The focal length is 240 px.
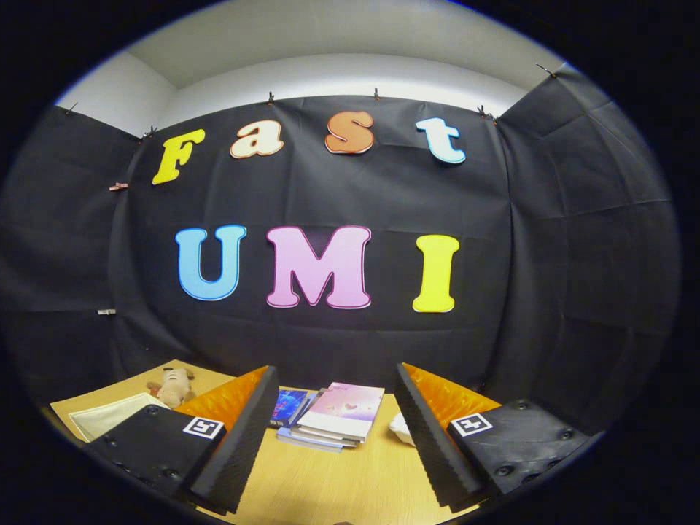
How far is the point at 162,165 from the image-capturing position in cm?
87.6

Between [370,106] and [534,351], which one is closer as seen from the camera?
[534,351]

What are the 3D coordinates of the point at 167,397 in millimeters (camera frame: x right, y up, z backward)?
(-542, -459, -438)

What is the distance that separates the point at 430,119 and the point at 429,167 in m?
0.351

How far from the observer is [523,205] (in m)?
0.829

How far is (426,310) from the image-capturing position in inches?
32.54

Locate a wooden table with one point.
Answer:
[333,481]

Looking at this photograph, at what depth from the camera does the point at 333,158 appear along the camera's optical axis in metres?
0.879

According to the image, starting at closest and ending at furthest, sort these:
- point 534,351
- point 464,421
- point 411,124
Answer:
point 464,421 → point 534,351 → point 411,124

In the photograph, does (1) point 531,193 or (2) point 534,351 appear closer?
(2) point 534,351

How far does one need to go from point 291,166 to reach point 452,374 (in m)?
1.153

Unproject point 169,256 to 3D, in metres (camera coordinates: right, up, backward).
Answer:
(-0.799, 0.041, -0.846)

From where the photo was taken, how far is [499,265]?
0.845 meters

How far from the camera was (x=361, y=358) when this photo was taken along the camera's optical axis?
2.635 feet

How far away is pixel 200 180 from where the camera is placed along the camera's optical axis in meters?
0.870

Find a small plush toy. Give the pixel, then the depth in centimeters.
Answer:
(174, 385), 51.1 centimeters

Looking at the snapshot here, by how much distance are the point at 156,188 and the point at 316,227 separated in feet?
3.024

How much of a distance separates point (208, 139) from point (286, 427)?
1367mm

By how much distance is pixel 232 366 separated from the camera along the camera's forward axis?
80.8 centimetres
